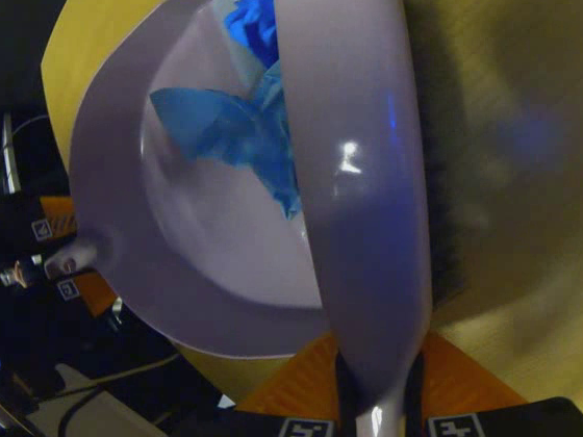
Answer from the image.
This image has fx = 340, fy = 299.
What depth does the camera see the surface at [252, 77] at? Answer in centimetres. 15.0 cm
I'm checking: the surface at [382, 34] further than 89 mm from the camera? nope
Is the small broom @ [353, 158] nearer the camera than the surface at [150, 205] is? yep
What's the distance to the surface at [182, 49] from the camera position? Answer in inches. 6.9 in
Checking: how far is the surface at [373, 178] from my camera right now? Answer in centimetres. 7.9 cm
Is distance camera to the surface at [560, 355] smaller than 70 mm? nope
